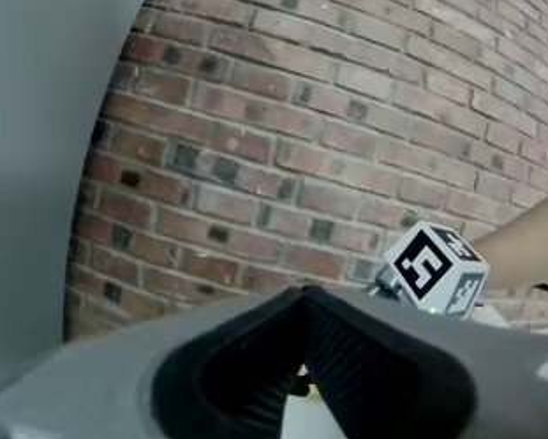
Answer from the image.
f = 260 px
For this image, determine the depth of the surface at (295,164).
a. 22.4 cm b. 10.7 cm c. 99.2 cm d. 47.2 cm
d.
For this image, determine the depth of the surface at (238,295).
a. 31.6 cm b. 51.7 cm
b.
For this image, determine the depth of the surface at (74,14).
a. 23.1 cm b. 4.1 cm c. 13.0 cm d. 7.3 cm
a.
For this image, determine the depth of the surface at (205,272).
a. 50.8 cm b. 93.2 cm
a.
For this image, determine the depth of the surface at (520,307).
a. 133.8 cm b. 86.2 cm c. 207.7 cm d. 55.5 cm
d.
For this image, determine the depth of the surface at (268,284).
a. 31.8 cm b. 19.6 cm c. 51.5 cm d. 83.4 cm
c.
